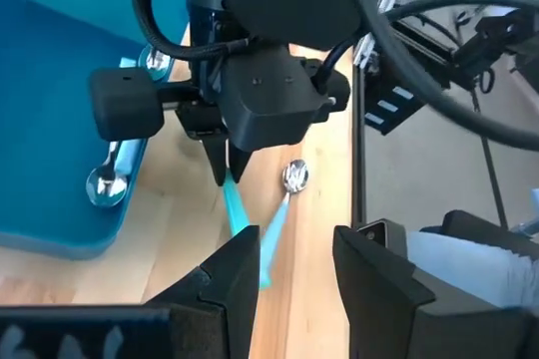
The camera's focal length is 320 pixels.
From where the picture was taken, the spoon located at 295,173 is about 34.0 cm away.
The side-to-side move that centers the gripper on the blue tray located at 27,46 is 22.8 cm to the left.
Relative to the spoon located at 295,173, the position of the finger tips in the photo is lower.
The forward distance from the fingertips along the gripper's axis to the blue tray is 21.5 cm.
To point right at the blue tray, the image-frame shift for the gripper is up.
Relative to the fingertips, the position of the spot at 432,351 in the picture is lower.
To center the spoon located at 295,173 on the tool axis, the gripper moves 1.8 cm to the right and 5.1 cm down.
